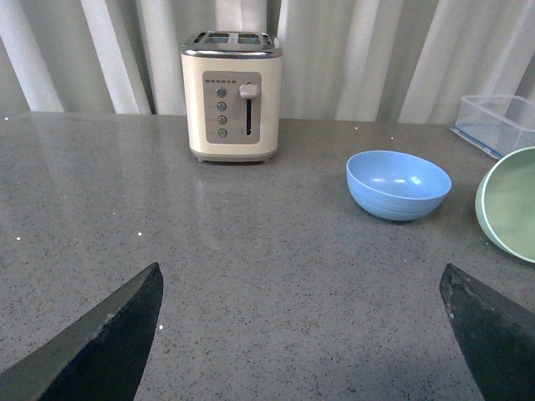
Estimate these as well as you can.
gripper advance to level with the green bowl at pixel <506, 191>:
29.2 centimetres
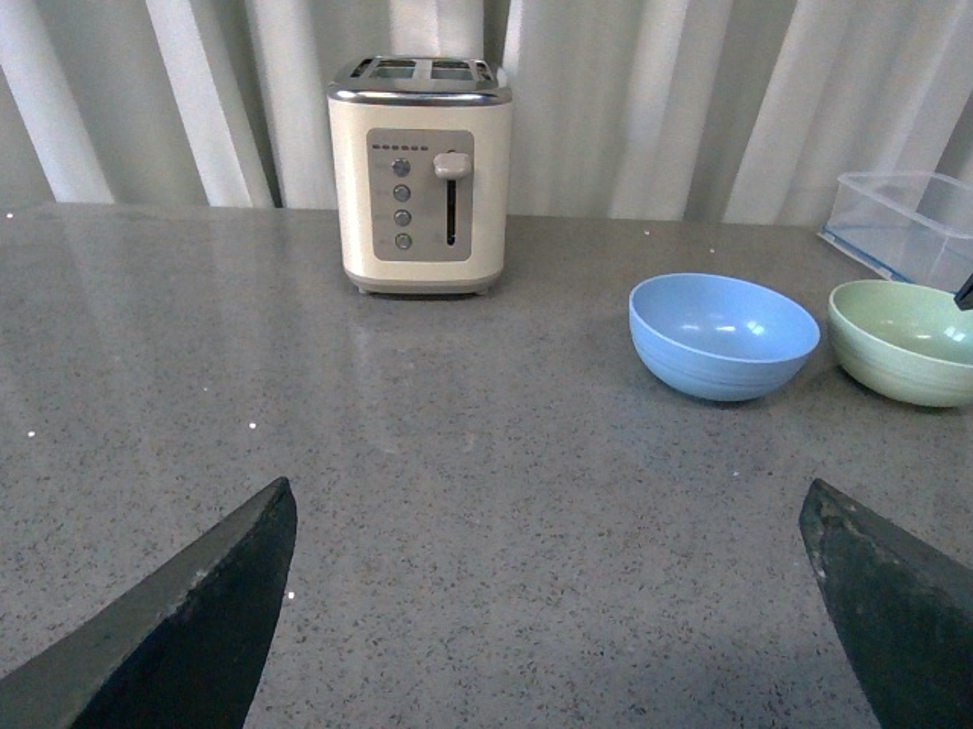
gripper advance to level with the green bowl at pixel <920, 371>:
27.5 centimetres
